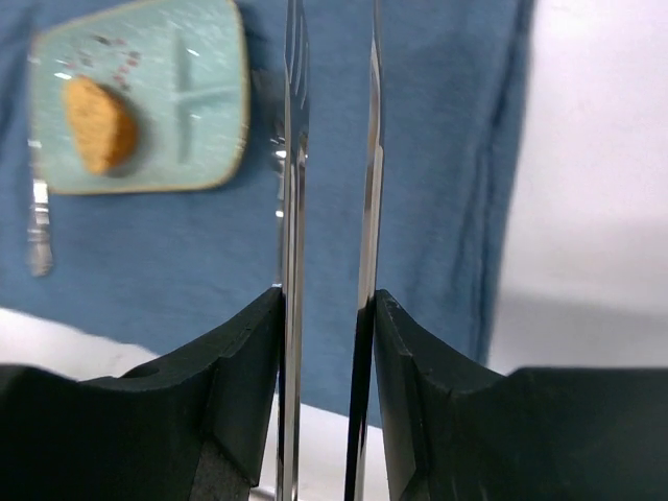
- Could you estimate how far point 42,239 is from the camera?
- 374 millimeters
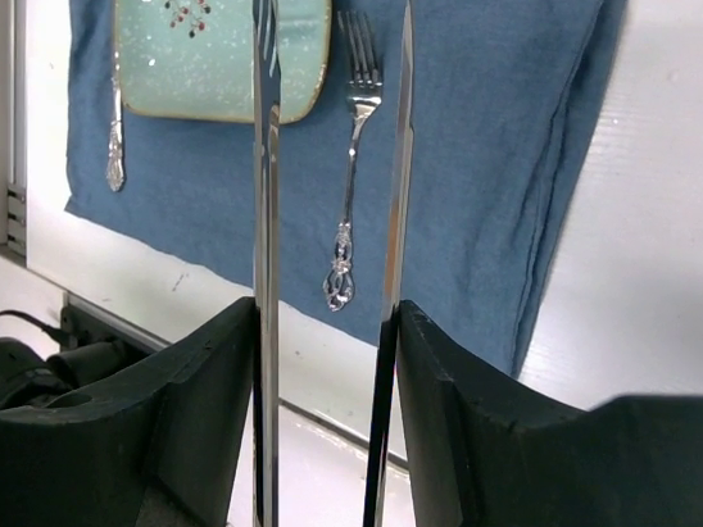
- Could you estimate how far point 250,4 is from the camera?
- 360 millimeters
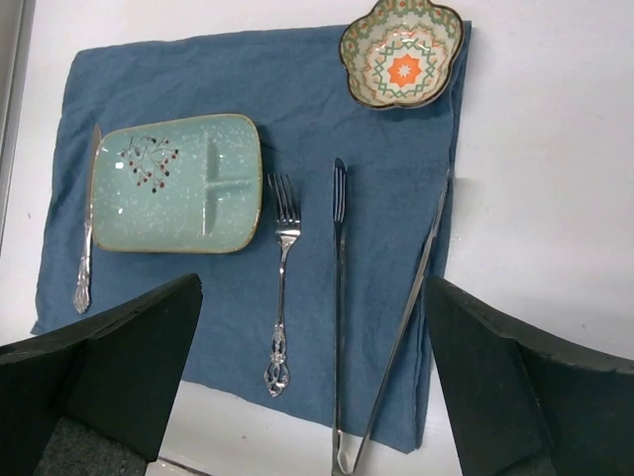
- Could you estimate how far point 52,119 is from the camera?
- 505 millimeters
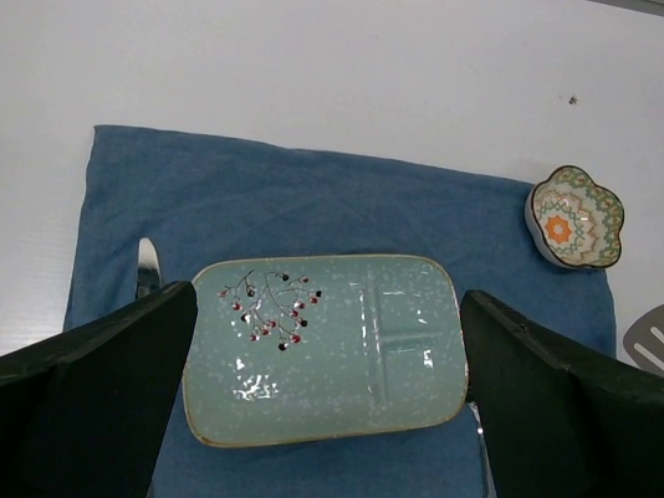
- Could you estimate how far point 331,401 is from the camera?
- 372 millimeters
